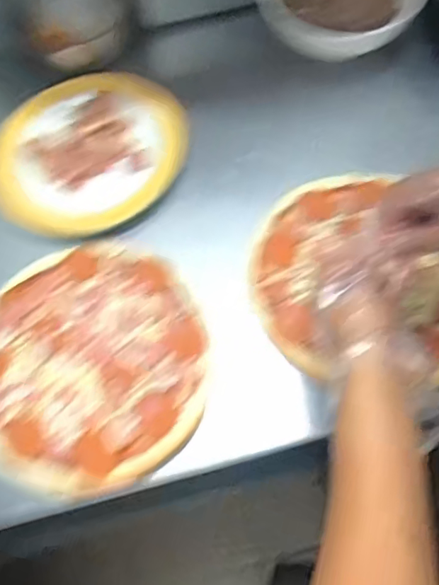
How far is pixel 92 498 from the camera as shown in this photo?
54.5 centimetres

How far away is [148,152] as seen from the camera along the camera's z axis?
2.216 ft

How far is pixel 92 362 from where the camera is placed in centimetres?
56.3

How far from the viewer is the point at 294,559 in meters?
1.288

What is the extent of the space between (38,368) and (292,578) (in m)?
0.997

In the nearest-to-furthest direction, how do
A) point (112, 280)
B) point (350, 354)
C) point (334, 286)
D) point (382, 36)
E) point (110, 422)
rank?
1. point (350, 354)
2. point (334, 286)
3. point (110, 422)
4. point (112, 280)
5. point (382, 36)

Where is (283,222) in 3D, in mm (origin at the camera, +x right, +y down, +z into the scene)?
(74, -82, 607)

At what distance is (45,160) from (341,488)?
52.6 centimetres

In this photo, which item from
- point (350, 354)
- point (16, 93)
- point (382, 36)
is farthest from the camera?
point (16, 93)

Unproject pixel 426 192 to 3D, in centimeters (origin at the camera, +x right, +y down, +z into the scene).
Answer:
(16.7, -8.1, 41.9)

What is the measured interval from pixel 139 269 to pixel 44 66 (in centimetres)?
35.7

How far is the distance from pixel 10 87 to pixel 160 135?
25.5cm

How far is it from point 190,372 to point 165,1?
553 mm

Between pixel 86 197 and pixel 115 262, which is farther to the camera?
pixel 86 197

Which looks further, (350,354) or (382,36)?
(382,36)

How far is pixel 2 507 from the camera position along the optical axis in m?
0.540

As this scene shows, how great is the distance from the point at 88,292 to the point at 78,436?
5.97 inches

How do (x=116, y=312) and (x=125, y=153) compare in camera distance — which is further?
(x=125, y=153)

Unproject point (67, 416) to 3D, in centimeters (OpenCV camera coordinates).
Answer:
(-15.1, 12.2, 54.3)

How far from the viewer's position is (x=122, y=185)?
67.7 centimetres

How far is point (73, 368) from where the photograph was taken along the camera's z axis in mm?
561

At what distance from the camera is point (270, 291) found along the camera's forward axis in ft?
1.896

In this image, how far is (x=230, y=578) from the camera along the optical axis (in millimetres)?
1306
